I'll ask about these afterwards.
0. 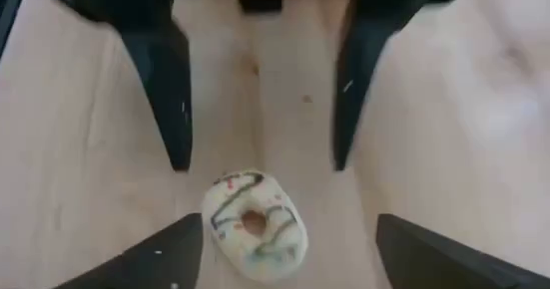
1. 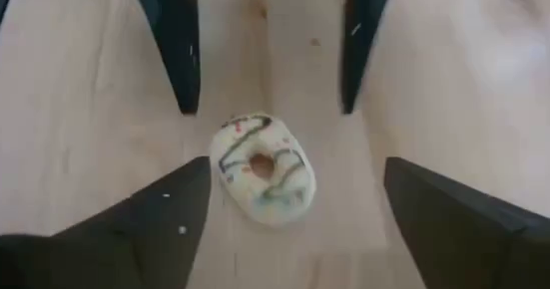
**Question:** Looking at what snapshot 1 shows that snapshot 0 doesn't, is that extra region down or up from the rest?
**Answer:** down

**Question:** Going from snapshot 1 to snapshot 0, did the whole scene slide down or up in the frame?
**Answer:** down

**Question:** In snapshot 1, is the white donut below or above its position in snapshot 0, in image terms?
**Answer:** above

